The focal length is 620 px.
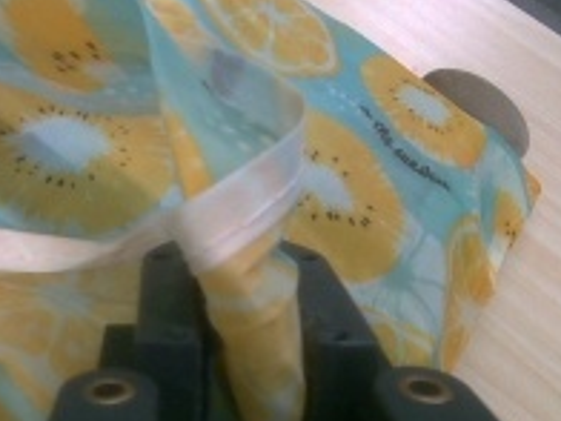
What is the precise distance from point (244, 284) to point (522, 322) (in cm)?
16.1

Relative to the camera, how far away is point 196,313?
0.267 ft

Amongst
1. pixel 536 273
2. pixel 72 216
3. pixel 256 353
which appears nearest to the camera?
pixel 256 353

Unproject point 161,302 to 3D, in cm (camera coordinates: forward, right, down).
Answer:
(8.3, -1.6, 1.2)

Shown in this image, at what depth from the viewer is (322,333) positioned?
0.077 meters

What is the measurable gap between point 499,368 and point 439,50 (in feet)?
0.454

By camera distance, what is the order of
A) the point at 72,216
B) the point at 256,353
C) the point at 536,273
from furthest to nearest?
the point at 536,273
the point at 72,216
the point at 256,353

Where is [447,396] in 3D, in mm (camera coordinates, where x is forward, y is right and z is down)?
(71, 18, 20)

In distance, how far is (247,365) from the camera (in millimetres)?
79

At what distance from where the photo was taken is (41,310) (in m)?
0.127

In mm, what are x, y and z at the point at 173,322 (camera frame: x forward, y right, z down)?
(78, -14, 14)

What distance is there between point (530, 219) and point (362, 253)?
0.117m

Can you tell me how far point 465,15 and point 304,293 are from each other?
0.247 m

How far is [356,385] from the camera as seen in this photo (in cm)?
7.5

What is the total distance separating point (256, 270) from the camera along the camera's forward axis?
8.9 centimetres

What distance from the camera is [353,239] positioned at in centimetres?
15.5

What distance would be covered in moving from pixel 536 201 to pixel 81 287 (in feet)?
0.594

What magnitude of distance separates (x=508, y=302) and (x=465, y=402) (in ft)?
0.533

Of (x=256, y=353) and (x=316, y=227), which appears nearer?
(x=256, y=353)

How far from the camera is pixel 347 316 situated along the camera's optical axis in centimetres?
8.1

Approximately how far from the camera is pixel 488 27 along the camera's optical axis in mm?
301
